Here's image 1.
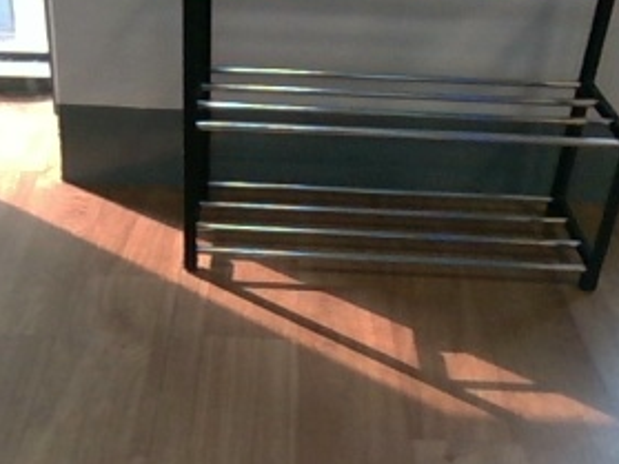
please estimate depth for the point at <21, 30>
1.6 m.

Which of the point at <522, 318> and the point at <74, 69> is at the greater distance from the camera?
The point at <74, 69>.

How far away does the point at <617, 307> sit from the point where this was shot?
1.0 m.

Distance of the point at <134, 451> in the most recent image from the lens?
0.8 m.

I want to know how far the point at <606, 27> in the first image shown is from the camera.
1.2 m.

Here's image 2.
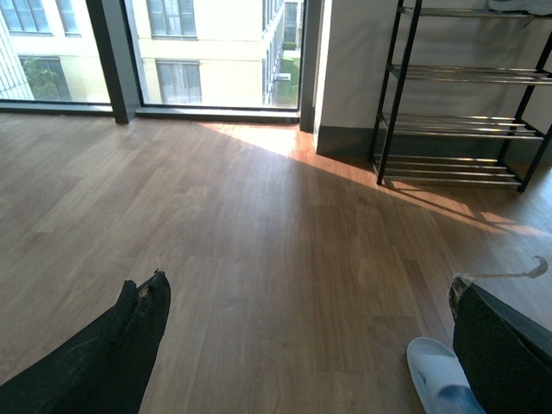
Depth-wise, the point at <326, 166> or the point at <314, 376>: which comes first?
The point at <314, 376>.

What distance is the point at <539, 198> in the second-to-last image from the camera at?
1.3 m.

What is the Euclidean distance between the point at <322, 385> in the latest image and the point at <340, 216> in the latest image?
0.5 m.

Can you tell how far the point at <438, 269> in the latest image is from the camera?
0.8 m.

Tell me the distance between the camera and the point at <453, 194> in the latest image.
1.1 m.

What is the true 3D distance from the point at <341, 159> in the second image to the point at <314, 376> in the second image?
0.9 m.

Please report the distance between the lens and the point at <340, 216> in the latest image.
1.0 m.

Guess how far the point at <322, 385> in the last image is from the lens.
0.6 m.

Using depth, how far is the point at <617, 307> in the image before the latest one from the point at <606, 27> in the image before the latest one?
0.4 m.

